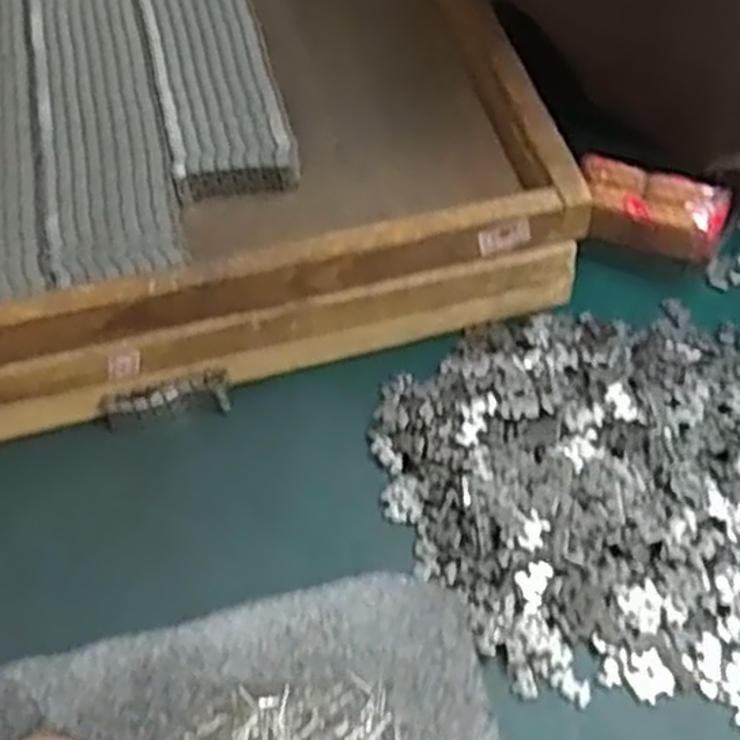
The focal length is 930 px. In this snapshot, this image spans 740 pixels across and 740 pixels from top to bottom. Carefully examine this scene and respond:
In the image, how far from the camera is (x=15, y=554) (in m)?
0.444

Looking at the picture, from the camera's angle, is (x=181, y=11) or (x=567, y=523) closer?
(x=567, y=523)

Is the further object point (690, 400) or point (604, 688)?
point (690, 400)

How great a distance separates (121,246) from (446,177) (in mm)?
170

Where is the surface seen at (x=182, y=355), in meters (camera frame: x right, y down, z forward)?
(-0.092, -0.005, 0.465)

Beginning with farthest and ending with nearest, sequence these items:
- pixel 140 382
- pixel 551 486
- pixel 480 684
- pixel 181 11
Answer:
pixel 181 11 > pixel 140 382 > pixel 551 486 > pixel 480 684

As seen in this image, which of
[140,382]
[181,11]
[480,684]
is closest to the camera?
[480,684]

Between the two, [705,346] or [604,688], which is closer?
[604,688]

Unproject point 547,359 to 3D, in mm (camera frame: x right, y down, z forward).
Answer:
(87, -3, 461)

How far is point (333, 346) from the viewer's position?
49.8cm

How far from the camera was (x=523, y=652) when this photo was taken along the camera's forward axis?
38.1 centimetres

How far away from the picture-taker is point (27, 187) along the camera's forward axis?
1.586ft

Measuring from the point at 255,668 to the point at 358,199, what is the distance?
0.810 feet

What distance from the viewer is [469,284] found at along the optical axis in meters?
0.469

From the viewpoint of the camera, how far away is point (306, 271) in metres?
0.442

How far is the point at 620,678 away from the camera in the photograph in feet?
1.235

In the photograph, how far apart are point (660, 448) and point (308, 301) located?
17.9 centimetres

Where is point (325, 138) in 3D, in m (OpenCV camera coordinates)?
(-0.024, -0.124, 0.529)

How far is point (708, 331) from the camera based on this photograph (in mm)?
497

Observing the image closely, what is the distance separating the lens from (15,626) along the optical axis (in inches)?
16.49

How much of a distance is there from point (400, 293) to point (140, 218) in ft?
0.428

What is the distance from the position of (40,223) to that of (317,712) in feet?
0.888

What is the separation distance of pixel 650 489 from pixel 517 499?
5.9 cm
